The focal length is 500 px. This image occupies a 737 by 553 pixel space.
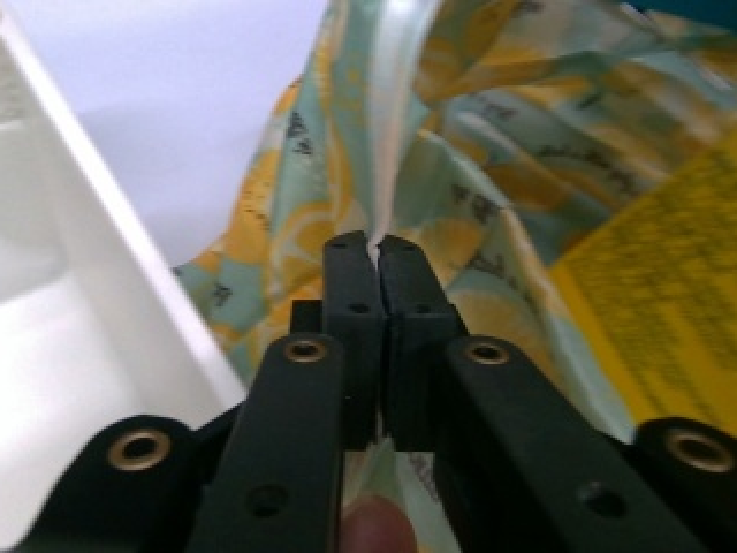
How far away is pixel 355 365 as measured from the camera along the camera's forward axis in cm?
7.8

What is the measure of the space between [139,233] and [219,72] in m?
0.172

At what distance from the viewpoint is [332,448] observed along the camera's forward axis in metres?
0.055

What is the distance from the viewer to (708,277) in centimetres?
8.1

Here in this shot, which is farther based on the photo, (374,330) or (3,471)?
(3,471)

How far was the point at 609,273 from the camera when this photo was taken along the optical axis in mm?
95

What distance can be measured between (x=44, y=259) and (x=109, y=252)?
77 millimetres

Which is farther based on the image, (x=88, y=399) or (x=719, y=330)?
(x=88, y=399)

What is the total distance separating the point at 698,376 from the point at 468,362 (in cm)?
4.4

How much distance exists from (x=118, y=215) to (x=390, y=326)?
56 mm

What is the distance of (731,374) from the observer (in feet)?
0.268

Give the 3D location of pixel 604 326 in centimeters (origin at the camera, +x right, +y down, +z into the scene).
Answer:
(4.1, 0.9, 8.9)

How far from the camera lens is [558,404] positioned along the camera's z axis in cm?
6.2

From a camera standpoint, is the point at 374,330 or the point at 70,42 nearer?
the point at 374,330

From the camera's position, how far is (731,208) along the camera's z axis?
7.6 centimetres

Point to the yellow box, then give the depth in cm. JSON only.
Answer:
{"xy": [710, 300], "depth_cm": 8.1}

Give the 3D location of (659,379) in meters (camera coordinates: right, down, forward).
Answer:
(0.048, 0.017, 0.087)

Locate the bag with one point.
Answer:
(491, 150)

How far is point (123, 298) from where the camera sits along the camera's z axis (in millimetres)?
112
